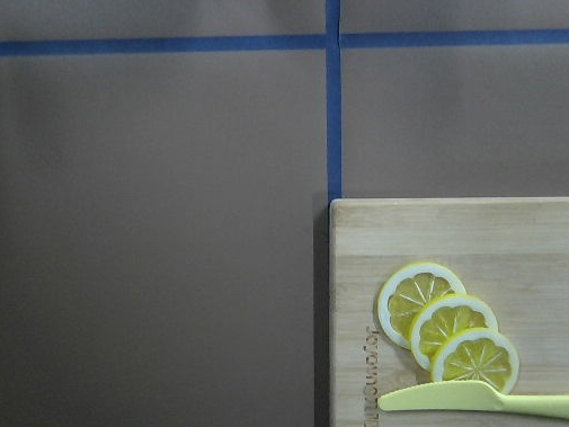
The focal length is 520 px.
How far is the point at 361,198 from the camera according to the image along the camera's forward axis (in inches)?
14.15

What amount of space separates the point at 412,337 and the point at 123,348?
0.203 meters

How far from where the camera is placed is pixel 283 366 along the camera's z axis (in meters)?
0.379

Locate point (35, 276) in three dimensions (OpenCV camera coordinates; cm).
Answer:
(-17.7, 4.5, 37.2)

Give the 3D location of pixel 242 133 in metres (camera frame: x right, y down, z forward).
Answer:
(-0.029, -0.056, 0.363)

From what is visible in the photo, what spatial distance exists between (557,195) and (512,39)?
112 millimetres

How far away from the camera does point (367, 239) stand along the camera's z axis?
14.07 inches

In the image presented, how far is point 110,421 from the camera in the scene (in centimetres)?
38.2

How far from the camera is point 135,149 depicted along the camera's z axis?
14.31 inches

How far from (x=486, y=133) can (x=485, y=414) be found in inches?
7.68

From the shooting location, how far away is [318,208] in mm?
368

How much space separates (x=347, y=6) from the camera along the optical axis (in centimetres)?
35.4

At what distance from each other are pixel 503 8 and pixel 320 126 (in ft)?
0.484

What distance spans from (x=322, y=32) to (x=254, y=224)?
14.1cm

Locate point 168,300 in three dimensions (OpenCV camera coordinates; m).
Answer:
(-0.083, 0.062, 0.374)

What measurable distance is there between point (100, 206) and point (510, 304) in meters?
0.291

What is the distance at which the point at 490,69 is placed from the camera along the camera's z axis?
1.175 ft

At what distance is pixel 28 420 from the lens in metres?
0.382
